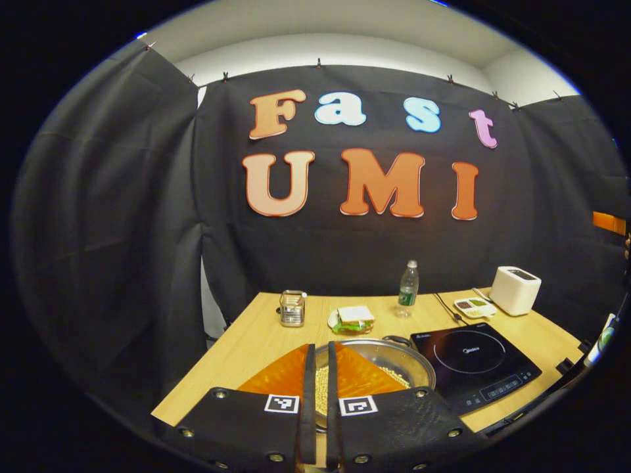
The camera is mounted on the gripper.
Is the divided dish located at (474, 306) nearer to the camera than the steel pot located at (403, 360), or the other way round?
the steel pot

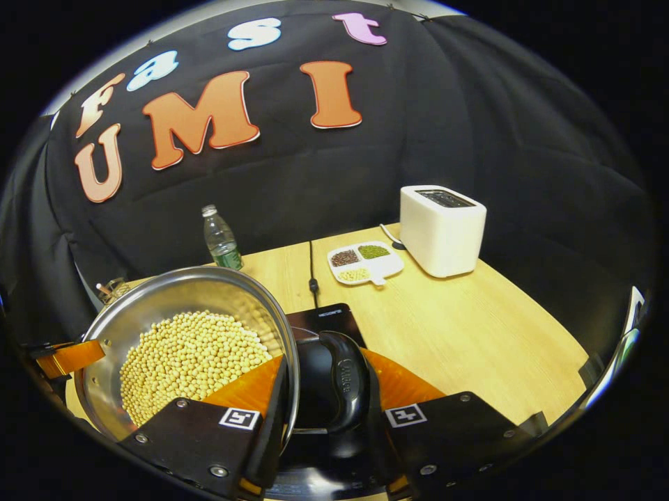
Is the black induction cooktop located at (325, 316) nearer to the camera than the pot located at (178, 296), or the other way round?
the pot

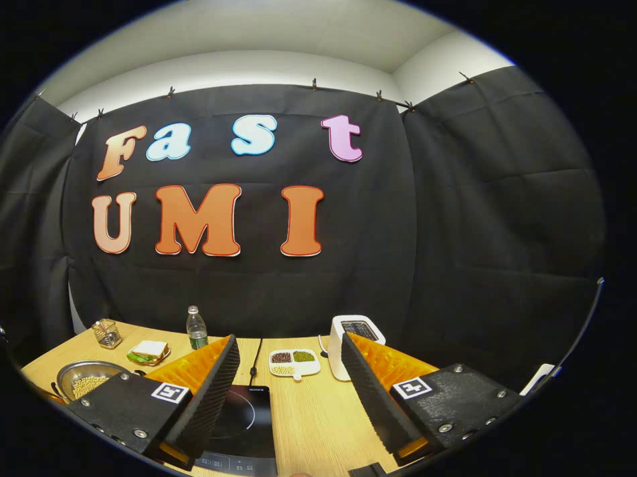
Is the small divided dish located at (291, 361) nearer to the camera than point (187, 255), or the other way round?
the small divided dish located at (291, 361)

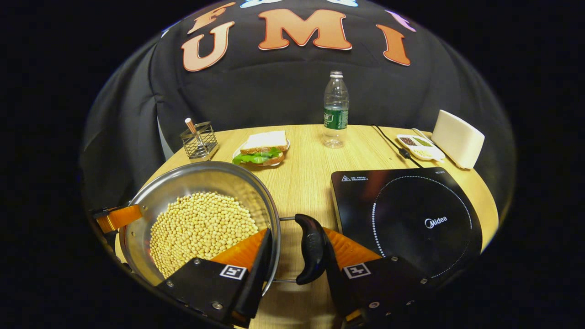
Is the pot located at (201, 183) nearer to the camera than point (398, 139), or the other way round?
the pot located at (201, 183)

